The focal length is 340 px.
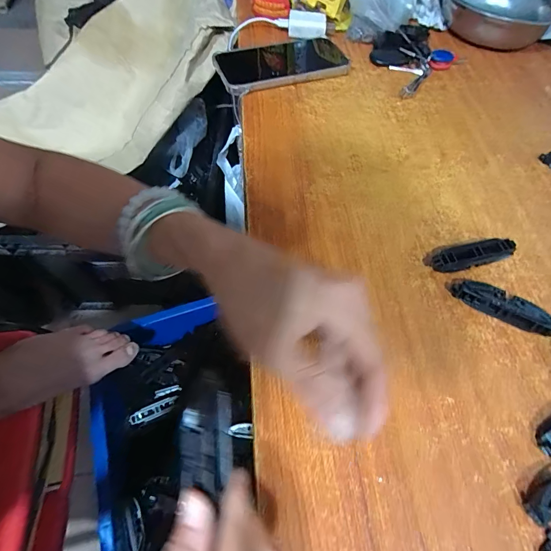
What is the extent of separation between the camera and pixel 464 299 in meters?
0.266

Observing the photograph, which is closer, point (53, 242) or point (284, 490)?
point (284, 490)

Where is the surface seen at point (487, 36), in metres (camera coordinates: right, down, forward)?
(0.315, -0.355, 0.444)

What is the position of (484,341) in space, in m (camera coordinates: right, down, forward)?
(0.165, 0.051, 0.250)

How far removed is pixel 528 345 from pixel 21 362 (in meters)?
0.513

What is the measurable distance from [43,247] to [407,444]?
2.328 ft

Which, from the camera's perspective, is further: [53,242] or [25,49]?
[25,49]

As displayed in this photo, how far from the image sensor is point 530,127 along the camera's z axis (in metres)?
0.375

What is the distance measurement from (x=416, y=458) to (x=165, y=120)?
2.261 feet

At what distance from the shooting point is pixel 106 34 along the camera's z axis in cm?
69.9

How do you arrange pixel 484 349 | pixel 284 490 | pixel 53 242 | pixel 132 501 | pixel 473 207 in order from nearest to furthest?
1. pixel 284 490
2. pixel 484 349
3. pixel 473 207
4. pixel 132 501
5. pixel 53 242

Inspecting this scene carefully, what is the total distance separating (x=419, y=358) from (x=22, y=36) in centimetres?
228.5

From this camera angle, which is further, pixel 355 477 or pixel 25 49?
pixel 25 49

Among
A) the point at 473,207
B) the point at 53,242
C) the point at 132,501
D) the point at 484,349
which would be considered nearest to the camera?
the point at 484,349

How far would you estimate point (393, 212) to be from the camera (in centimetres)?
31.4

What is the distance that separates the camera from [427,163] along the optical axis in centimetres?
34.6

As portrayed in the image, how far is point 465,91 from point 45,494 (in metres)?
0.754

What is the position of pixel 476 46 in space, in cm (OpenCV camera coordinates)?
(31.3, -35.5, 46.7)

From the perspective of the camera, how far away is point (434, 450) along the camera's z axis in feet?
0.713

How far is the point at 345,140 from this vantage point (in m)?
0.363

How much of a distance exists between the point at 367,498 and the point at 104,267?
0.697 m

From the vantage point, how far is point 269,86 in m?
0.405

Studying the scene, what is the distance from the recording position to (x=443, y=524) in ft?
0.654
